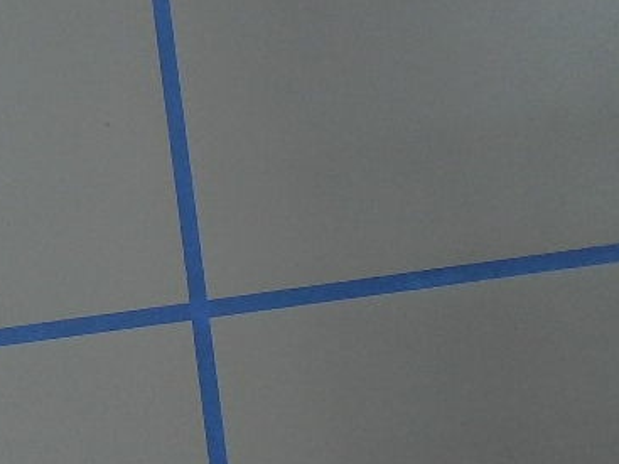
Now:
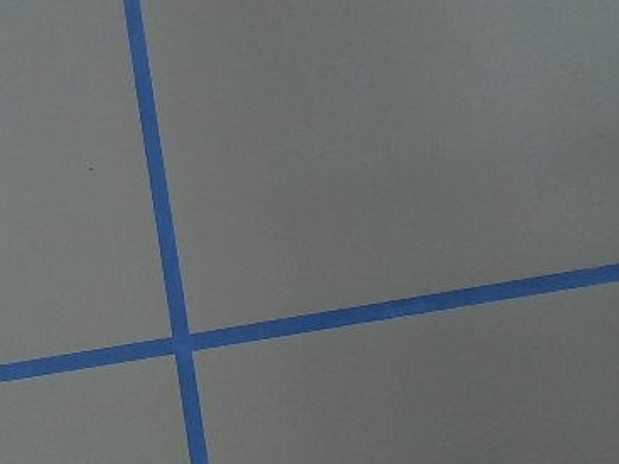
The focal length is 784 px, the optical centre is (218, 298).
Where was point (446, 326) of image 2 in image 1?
[471, 299]
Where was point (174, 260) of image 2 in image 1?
[193, 223]
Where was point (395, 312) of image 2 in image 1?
[420, 284]
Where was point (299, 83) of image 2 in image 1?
[327, 43]
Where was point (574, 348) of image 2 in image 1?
[602, 326]
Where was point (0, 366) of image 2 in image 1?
[10, 328]
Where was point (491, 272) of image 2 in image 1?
[520, 245]
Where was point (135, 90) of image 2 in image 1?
[156, 44]
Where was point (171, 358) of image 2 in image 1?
[187, 324]
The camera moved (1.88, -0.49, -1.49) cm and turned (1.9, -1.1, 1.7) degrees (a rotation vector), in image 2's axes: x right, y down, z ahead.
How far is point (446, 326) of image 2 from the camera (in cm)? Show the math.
Match in image 1: (471, 299)
Lens distortion: small
Corrected for the turn = (471, 299) rotated by (-1.9, 1.1, -1.7) degrees = (488, 317)
Disparity in x = 488 - 446 = 42 px
Pixels from centre = 488 - 218 = 270 px
Depth = (focal length · move right - pixels from centre · move ahead) / disparity = (784 · 1.88 - 270 · (-1.49)) / 42 = (1473.92 - (-402.3)) / 42 = 1876.22 / 42 = 44.7 cm
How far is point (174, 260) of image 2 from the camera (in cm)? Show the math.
Match in image 1: (193, 223)
Lens distortion: small
Corrected for the turn = (193, 223) rotated by (-1.9, 1.1, -1.7) degrees = (206, 250)
Disparity in x = 206 - 174 = 32 px
Pixels from centre = 206 - 218 = -12 px
Depth = (focal length · move right - pixels from centre · move ahead) / disparity = (784 · 1.88 - (-12) · (-1.49)) / 32 = (1473.92 - 17.88) / 32 = 1456.04 / 32 = 45.5 cm
